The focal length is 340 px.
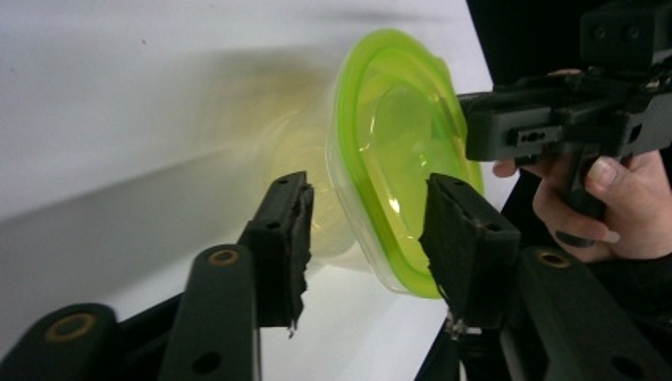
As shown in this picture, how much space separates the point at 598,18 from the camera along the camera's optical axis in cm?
20.4

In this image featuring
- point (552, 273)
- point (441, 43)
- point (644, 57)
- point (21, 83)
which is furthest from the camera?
point (441, 43)

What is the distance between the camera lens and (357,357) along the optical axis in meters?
0.173

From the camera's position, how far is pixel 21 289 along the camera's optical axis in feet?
0.286

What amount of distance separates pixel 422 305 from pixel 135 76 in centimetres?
20.2

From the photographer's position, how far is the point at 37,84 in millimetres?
97

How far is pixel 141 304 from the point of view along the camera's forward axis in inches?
4.20

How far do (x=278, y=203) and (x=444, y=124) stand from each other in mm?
101

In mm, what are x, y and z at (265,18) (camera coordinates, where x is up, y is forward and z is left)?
(85, 169, 34)

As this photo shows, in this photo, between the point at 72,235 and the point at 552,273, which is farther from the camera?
the point at 72,235

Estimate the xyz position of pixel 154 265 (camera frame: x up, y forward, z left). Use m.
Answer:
(-0.025, 0.111, 0.059)

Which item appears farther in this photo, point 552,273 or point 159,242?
point 159,242

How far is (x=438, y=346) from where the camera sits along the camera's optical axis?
0.294 metres

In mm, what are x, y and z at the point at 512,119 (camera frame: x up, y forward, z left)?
(33, 159, -83)

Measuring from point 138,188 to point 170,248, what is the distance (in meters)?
0.023

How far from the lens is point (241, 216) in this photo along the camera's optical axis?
0.455 feet

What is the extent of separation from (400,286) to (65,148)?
10.5 centimetres

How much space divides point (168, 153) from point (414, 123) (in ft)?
0.316

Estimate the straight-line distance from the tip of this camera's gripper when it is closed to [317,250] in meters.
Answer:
0.062

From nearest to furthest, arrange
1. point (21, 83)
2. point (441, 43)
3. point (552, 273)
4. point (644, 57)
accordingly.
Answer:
point (552, 273) → point (21, 83) → point (644, 57) → point (441, 43)

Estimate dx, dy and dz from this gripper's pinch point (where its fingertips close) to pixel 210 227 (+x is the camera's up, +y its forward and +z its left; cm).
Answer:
(-0.8, 1.6, 5.7)

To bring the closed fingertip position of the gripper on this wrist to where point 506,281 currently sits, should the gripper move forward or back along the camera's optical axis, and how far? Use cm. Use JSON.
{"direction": "back", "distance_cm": 4.1}

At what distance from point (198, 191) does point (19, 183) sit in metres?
0.050

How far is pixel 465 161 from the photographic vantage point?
6.62 inches

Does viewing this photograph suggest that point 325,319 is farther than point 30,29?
Yes

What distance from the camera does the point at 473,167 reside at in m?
0.174

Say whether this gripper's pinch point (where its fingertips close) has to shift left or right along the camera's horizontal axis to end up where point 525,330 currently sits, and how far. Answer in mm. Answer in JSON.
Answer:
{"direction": "right", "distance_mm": 25}
